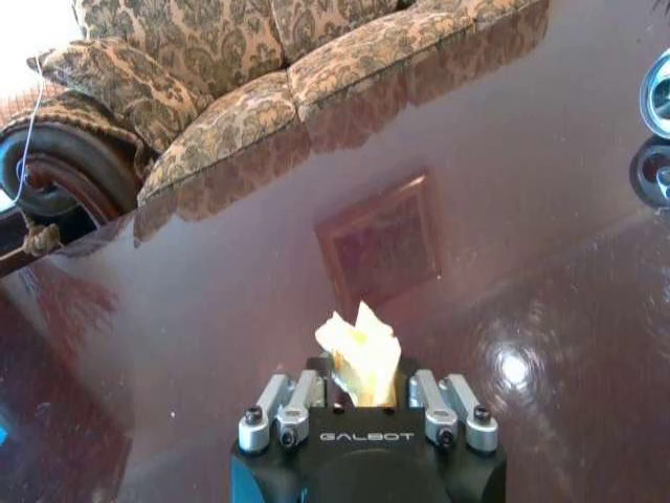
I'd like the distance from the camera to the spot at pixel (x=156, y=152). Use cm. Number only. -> 106
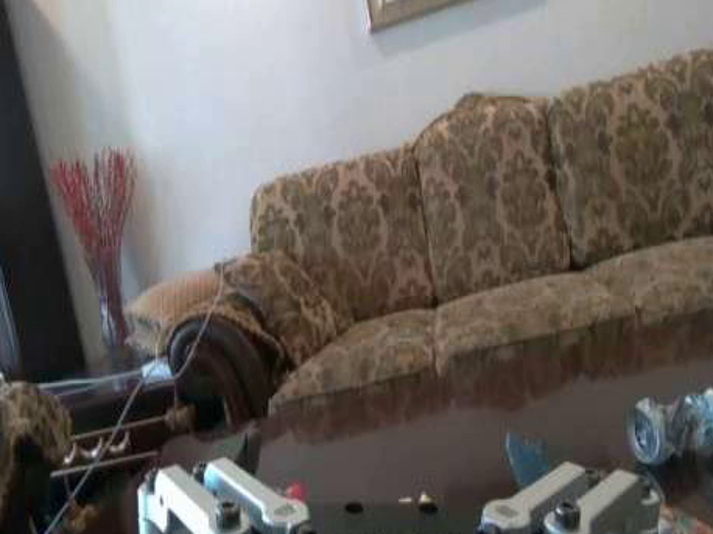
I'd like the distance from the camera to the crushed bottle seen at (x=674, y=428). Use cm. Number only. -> 57
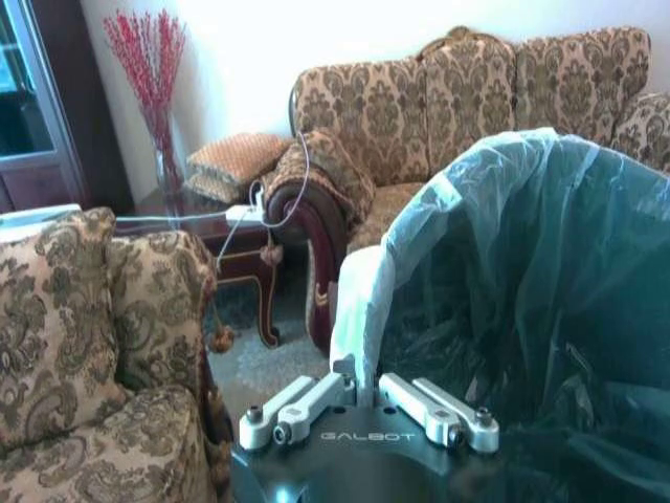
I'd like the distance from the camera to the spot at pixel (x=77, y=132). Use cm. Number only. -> 181
